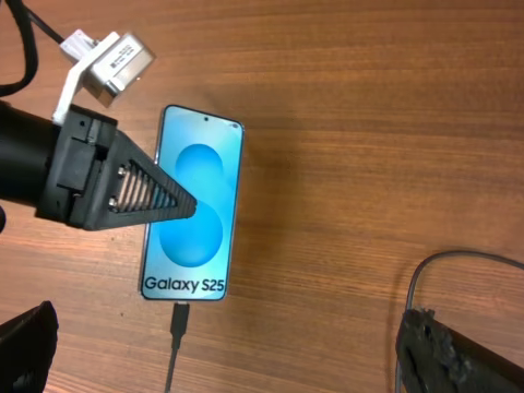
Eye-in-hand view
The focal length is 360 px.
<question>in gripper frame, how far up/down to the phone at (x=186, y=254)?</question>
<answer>76mm down</answer>
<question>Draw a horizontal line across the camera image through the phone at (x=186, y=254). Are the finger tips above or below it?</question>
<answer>below</answer>
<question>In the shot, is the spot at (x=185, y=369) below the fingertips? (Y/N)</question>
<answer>Y</answer>
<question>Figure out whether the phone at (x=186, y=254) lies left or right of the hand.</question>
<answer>left</answer>
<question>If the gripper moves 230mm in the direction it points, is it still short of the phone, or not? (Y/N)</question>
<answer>N</answer>
